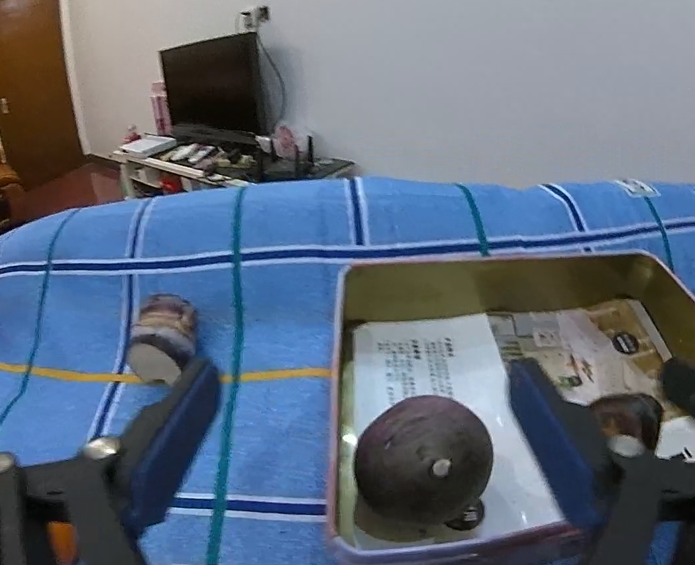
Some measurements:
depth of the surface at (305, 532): 14 centimetres.
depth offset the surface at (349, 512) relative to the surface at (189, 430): 6 centimetres.
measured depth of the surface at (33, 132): 293 centimetres.
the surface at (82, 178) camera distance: 323 centimetres.
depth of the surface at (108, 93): 265 centimetres.
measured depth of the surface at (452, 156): 126 centimetres.
